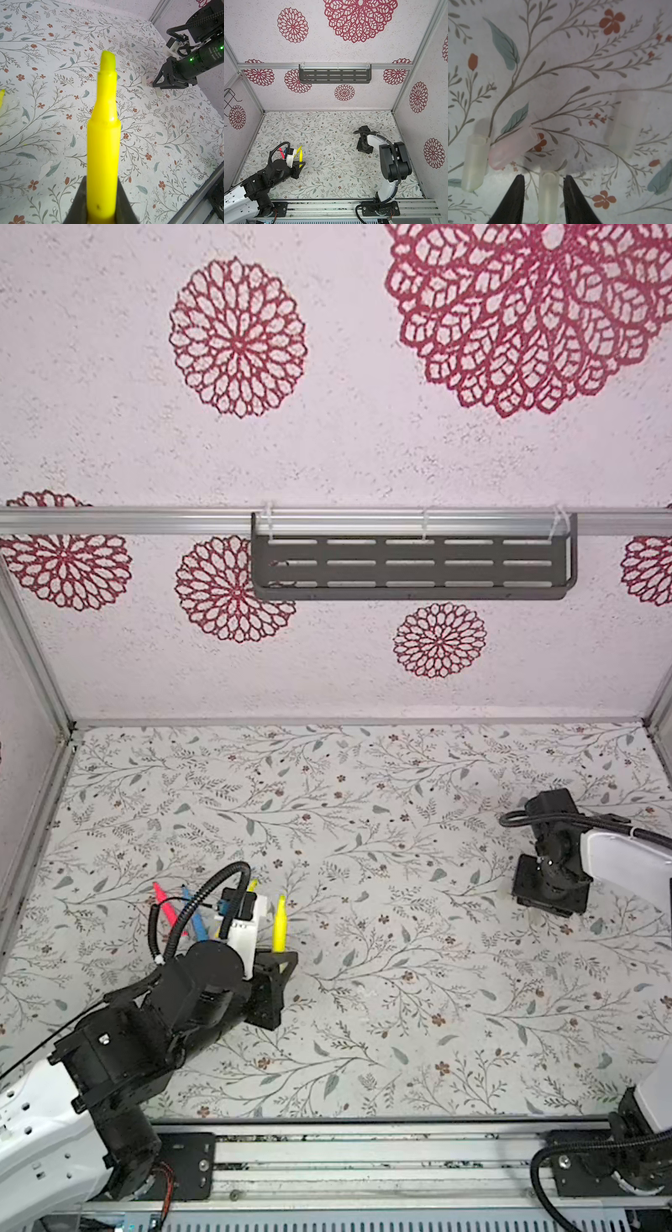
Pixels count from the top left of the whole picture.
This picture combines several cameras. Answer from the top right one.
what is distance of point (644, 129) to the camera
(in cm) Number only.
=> 10.4
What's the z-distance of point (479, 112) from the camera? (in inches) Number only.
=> 3.4
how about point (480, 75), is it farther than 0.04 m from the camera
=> Yes
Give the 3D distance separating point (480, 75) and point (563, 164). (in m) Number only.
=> 0.088
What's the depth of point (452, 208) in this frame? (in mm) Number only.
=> 103
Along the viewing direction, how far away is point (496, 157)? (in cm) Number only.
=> 9.5
